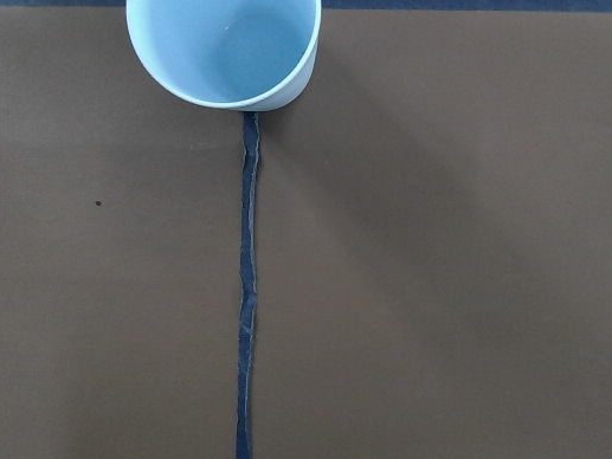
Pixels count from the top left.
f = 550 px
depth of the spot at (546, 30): 0.28 m
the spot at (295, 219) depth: 0.30 m
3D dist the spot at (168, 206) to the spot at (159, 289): 0.05 m
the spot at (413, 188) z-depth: 0.29 m
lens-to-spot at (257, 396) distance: 0.31 m
